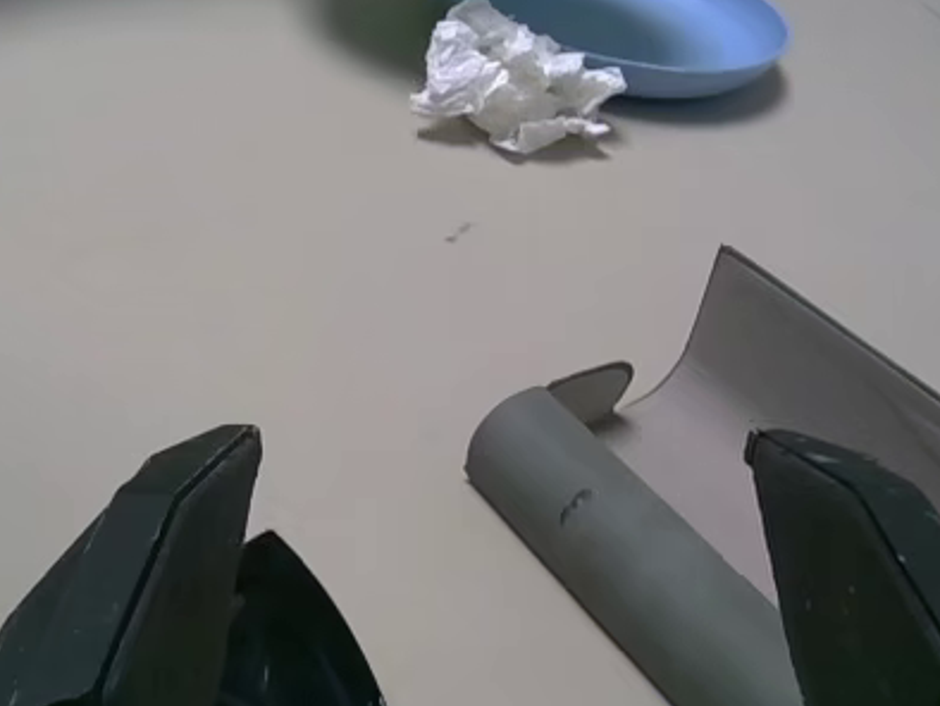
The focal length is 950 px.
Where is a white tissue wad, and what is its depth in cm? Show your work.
Position in the image: (499, 75)
Edges: (494, 143), (540, 35)
Size in the image = √((540 - 494)² + (143 - 35)²) = 117 px
Actual size ≈ 5.1 cm
Distance from the camera = focal length · actual size / size in the image = 950 · 5.1 / 117 = 41.4 cm
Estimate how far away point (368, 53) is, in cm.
44.4
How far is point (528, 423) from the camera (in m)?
0.24
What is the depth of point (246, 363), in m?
0.27
